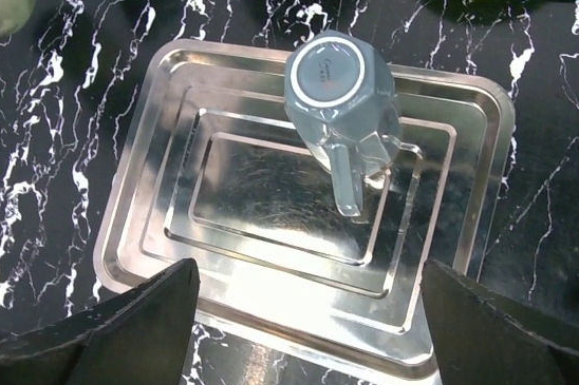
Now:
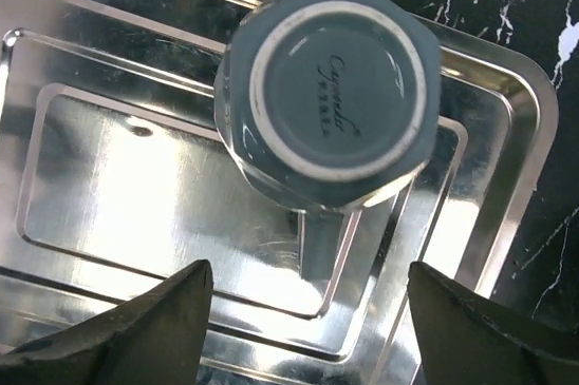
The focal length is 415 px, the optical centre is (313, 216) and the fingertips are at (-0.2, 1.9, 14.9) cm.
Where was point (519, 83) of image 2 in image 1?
[482, 94]
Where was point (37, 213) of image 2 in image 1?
[201, 203]
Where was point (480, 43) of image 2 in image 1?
[450, 75]
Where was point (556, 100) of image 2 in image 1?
[510, 99]
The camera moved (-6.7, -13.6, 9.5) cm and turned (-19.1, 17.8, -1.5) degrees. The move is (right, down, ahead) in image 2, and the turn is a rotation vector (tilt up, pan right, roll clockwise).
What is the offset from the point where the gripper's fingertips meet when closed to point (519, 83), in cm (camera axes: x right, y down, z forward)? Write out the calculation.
Same point in image 1: (482, 94)
Lens distortion: small
With the camera's turn undone = (482, 94) rotated by (19.1, -17.8, 1.5) degrees = (364, -59)
Parallax in x = 364 - 519 = -155 px
Pixels from centre = 364 - 313 = 51 px
Depth = (focal length * move right - pixels from centre * move ahead) / parallax = (415 * (-6.7) - 51 * 9.5) / (-155) = (-2780.5 - 484.5) / (-155) = -3265 / (-155) = 21.1 cm
Right of the camera = (x - centre x) * depth / focal length = (519 - 313) * 21.1 / 415 = 10.5 cm
Down from the camera = (y - centre y) * depth / focal length = (83 - 216) * 21.1 / 415 = -6.8 cm
Offset = (right, down, depth) - fingertips = (10.5, -6.8, 21.1) - (-0.2, 1.9, 14.9) = (10.7, -8.7, 6.2) cm
Between the fingers? no
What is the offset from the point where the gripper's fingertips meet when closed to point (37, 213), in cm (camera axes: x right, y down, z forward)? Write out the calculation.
Same point in image 1: (201, 203)
Lens distortion: small
With the camera's turn undone = (201, 203) rotated by (19.1, -17.8, 1.5) degrees = (30, 36)
Parallax in y = 36 - 213 = -177 px
Pixels from centre = 36 - 216 = -180 px
Depth = (focal length * move down - pixels from centre * move ahead) / parallax = (415 * (-13.6) - (-180) * 9.5) / (-177) = (-5644 - (-1710)) / (-177) = -3934 / (-177) = 22.2 cm
Right of the camera: about -15.0 cm
Down from the camera: about -0.2 cm
Offset = (right, down, depth) - fingertips = (-15.0, -0.2, 22.2) - (-0.2, 1.9, 14.9) = (-14.8, -2.1, 7.3) cm
Between the fingers? no
